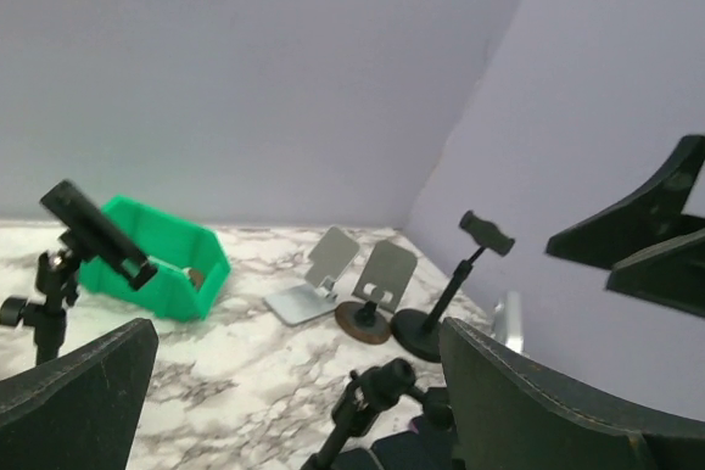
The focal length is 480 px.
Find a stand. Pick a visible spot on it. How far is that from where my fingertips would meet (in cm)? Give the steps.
Where the fingertips would meet: pixel (297, 329), depth ≈ 14.9 cm
Stand: pixel (414, 329), depth ≈ 76.0 cm
Ahead = object depth − fingertip depth = 76.0 − 14.9 = 61.1 cm
Right of the fingertips ≈ 15.8 cm
Down from the fingertips ≈ 7.7 cm
Total distance = √(ahead² + right² + down²) = √(61.1² + 15.8² + 7.7²) = 63.6 cm
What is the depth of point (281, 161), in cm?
82.6
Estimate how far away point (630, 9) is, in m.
0.735
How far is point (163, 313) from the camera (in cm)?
59.6
